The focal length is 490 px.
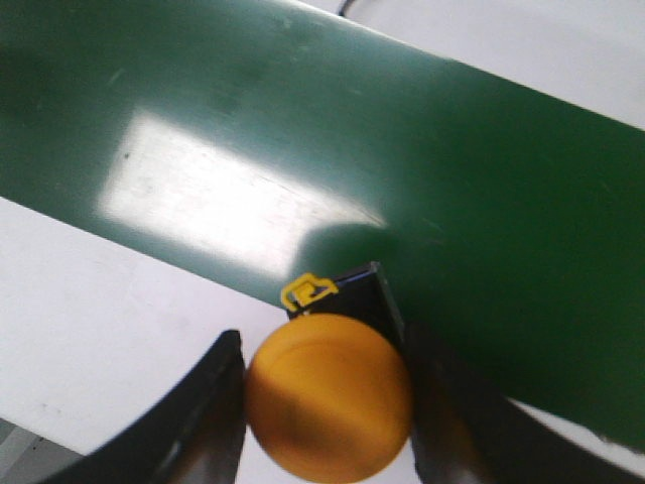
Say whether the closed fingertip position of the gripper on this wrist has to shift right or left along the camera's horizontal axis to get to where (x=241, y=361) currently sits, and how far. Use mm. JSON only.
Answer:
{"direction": "left", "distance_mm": 19}

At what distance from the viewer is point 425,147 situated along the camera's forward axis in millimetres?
246

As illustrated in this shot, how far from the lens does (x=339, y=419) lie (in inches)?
3.77

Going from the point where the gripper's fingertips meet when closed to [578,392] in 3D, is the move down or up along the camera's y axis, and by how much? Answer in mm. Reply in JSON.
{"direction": "down", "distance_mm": 47}

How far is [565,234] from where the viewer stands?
0.243 m

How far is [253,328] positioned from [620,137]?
0.757 feet

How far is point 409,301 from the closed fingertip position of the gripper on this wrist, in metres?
0.137

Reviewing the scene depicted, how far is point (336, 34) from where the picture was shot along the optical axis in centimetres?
24.8

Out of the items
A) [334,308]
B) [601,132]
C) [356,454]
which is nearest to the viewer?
[356,454]

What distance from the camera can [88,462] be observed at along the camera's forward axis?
0.218 ft

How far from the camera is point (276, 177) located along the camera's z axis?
0.250 meters

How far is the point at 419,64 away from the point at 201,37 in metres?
0.111

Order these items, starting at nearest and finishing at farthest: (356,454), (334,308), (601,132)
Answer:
(356,454) → (334,308) → (601,132)

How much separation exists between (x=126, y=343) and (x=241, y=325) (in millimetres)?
76

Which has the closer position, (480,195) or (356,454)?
(356,454)

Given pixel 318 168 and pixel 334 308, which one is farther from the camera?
pixel 318 168

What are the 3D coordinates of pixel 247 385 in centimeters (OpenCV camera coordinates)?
(-1.5, 3.2, 10.2)

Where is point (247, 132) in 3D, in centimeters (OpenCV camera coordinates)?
(-3.7, -4.9, 25.1)

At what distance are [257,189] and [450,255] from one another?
10.2 centimetres

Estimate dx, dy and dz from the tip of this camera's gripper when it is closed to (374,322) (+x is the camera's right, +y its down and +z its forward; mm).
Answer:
(14, -3, 39)

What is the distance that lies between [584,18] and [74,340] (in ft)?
1.259

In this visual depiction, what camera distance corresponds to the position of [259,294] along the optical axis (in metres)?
0.251

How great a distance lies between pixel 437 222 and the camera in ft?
0.808

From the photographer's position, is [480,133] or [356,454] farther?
[480,133]

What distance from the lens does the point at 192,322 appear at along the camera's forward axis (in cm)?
32.3

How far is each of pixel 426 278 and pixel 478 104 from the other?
3.51 inches

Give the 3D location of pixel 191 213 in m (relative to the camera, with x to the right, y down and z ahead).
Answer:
(-0.065, -0.009, 0.253)
